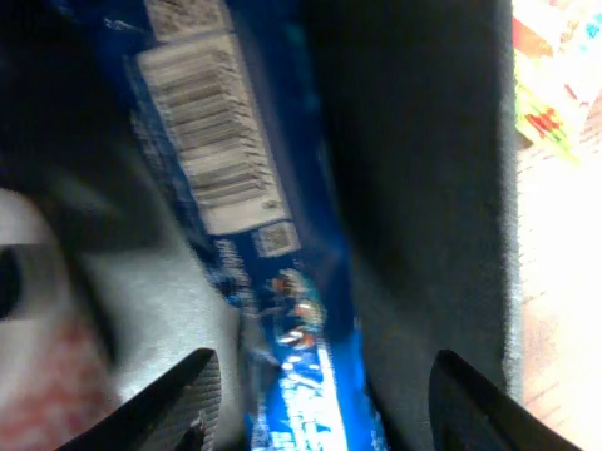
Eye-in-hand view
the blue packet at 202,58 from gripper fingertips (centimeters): 7.0
